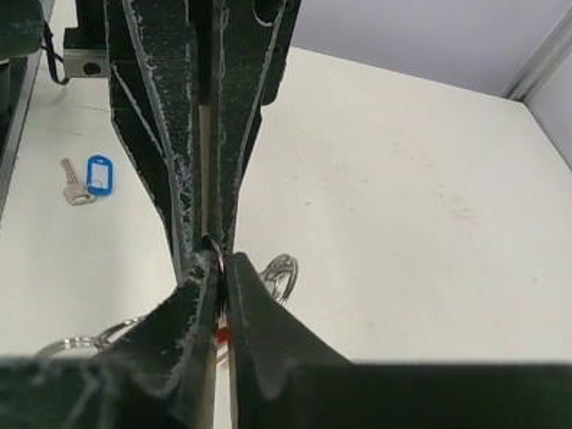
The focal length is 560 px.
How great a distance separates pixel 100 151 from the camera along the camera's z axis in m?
0.494

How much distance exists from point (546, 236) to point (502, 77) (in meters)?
0.356

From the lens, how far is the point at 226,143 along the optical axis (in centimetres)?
14.9

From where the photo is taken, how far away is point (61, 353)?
0.365m

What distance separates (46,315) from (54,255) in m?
0.052

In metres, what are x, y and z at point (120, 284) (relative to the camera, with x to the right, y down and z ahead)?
(-0.125, 0.053, 0.415)

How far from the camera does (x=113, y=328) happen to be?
1.264 ft

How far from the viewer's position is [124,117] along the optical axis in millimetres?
187

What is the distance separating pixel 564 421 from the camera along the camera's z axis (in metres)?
0.034

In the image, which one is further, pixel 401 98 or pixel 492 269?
pixel 401 98

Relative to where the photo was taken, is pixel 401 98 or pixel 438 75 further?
pixel 438 75

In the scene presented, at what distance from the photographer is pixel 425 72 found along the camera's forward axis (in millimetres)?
896

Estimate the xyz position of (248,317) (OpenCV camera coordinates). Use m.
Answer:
(-0.007, 0.018, 0.100)

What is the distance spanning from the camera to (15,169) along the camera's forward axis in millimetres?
446

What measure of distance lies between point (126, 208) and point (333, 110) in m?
0.316

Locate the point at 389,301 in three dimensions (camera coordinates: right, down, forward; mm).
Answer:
(91, 77, 512)

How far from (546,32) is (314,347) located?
928 millimetres

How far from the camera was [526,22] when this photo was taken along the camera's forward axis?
857 millimetres

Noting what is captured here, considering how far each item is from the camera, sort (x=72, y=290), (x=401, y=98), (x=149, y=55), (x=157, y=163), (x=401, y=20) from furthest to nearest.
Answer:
(x=401, y=20)
(x=401, y=98)
(x=72, y=290)
(x=157, y=163)
(x=149, y=55)

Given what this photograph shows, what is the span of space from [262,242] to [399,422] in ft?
1.531

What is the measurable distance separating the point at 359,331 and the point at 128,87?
13.80 inches

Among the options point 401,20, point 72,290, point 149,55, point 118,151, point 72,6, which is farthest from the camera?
point 401,20

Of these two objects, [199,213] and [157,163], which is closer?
[199,213]
